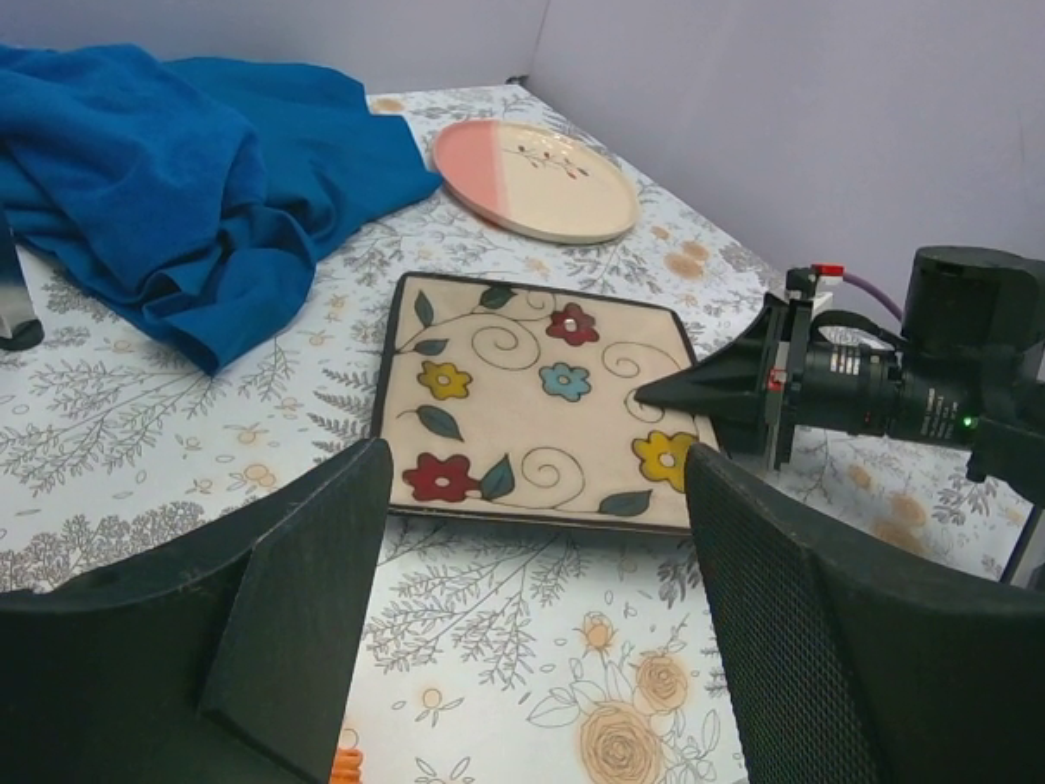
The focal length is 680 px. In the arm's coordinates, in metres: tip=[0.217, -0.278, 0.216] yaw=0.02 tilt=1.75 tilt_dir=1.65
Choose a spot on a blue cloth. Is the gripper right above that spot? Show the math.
Blue cloth: pixel (190, 187)
Where the gripper would land: (384, 781)
Error right in the picture: about -0.182 m
Error up in the picture: about 0.281 m
Picture right, in the arm's axes = (cos(yaw), sin(yaw)) = (cos(0.02), sin(0.02)) = (1.000, 0.020)
Picture up, in the arm's axes = (-sin(yaw), cos(yaw)) = (-0.020, 1.000)
Move = error right * picture right + error up * picture up = -0.182 * (1.000, 0.020) + 0.281 * (-0.020, 1.000) = (-0.188, 0.277) m
New position = tip + move = (0.217, -0.278) + (-0.188, 0.277) = (0.029, -0.001) m
Distance to move = sqrt((-0.188)^2 + 0.277^2) = 0.335 m
Lined up (within 0.02 m)? 0.335 >= 0.02, so no
